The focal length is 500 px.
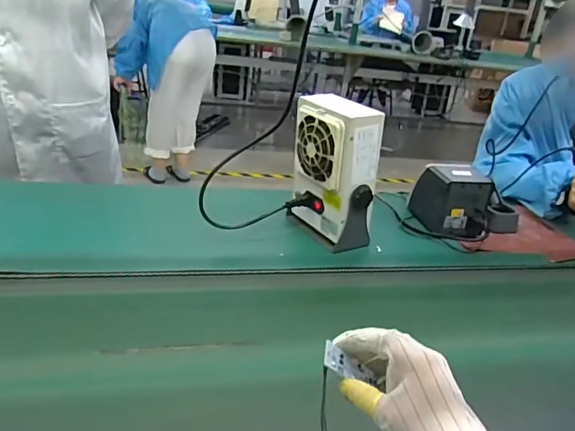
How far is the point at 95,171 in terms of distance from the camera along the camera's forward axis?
1.554 metres

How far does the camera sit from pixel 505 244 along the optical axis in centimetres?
100.5

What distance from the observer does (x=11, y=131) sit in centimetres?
139.3

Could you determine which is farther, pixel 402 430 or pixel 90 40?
pixel 90 40

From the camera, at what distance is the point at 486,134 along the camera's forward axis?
1.435m

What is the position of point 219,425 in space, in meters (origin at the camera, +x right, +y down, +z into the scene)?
(-0.069, 0.216, 0.514)

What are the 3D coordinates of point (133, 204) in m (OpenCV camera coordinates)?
(-0.382, -0.028, 1.260)

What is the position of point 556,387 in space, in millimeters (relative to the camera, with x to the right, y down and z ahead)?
(437, 279, 784)

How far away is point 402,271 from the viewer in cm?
81.6

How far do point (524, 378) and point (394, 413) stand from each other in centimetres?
53.5

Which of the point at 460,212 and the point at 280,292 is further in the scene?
the point at 460,212

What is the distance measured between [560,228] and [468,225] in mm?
300

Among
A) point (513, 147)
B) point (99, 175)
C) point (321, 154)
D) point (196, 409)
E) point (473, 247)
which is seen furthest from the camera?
point (99, 175)

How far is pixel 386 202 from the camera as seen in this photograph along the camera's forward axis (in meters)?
1.138

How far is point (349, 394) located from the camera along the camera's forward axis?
392 mm

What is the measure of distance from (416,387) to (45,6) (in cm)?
134.0

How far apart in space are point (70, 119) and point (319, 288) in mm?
987

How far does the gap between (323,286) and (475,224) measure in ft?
1.324

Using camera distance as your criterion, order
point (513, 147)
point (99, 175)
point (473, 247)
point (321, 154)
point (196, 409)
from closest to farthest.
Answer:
point (196, 409)
point (321, 154)
point (473, 247)
point (513, 147)
point (99, 175)

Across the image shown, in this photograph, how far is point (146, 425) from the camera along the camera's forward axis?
19.83 inches

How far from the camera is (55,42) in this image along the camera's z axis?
1.341 m

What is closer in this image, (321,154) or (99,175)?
(321,154)

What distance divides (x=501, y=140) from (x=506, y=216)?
38.3cm
